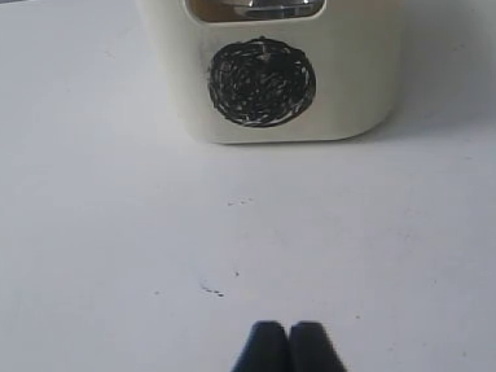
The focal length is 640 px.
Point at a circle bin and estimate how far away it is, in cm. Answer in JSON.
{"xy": [273, 25], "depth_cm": 36.2}
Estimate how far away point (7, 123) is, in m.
0.495
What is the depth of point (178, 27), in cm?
37.0
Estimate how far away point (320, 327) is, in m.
0.302
